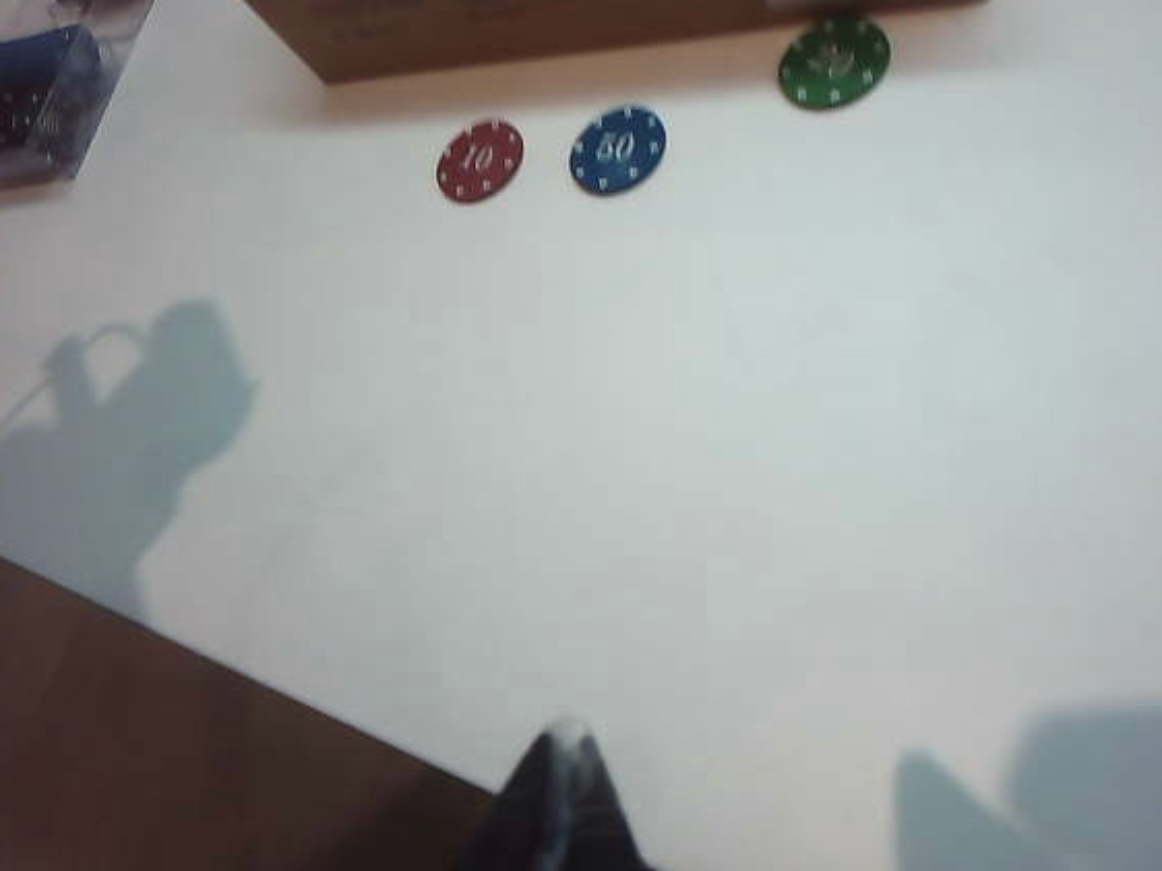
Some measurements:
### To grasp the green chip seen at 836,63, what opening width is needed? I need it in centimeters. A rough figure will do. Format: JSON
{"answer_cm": 4}

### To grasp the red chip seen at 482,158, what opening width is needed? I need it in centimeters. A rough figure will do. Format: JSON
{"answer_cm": 4}

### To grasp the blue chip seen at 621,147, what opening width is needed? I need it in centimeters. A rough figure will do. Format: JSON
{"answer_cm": 4}

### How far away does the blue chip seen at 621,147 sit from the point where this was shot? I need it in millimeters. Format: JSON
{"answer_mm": 347}

